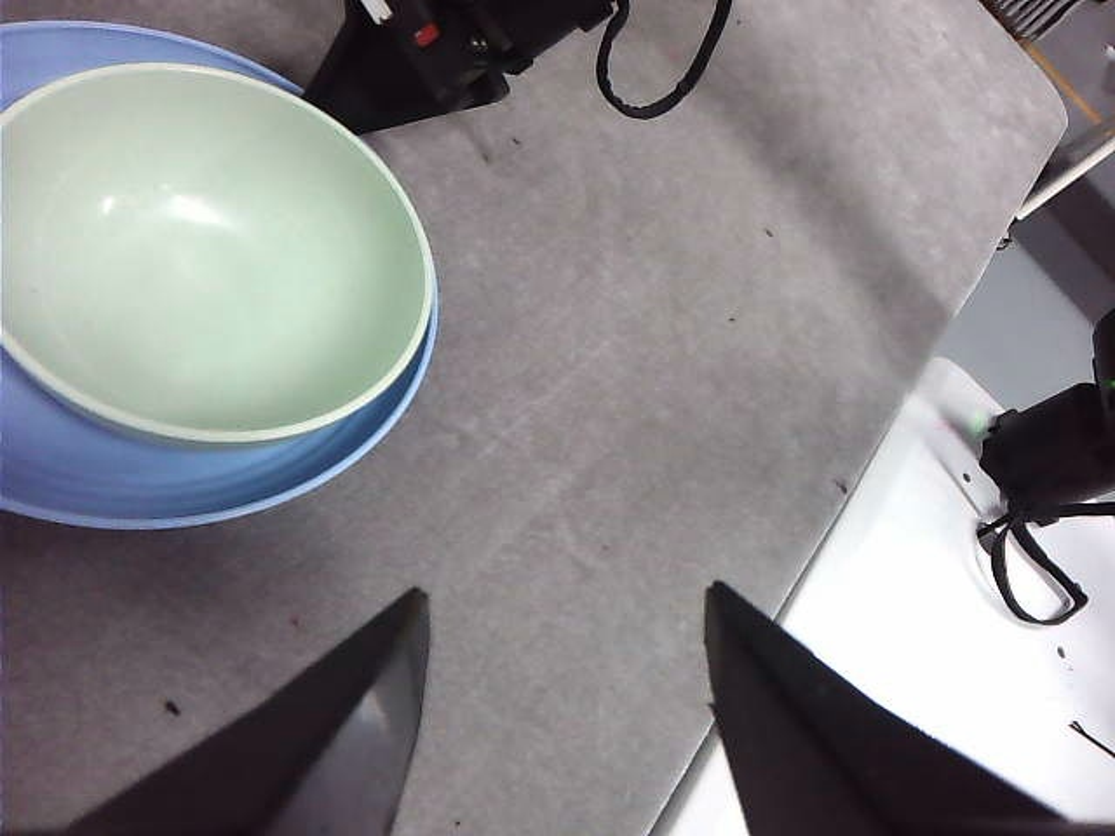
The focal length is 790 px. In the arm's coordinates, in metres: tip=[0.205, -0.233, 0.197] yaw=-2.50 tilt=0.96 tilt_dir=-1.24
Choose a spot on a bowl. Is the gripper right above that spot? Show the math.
Bowl: at (194, 244)
Going straight down, the gripper lands at: (364, 763)
Error right in the picture ≈ -0.089 m
Error up in the picture ≈ 0.168 m
Picture right, in the arm's axes = (cos(yaw), sin(yaw)) = (cos(-2.50), sin(-2.50)) = (-0.801, -0.598)
Picture up, in the arm's axes = (-sin(yaw), cos(yaw)) = (0.598, -0.801)
Move = error right · picture right + error up · picture up = -0.089 · (-0.801, -0.598) + 0.168 · (0.598, -0.801) = (0.172, -0.081) m
Goal = tip + move = (0.205, -0.233) + (0.172, -0.081) = (0.377, -0.314) m
Distance to move = √(0.172² + (-0.081)²) = 0.190 m
Lined up (within 0.02 m)? 0.190 ≥ 0.02, so no
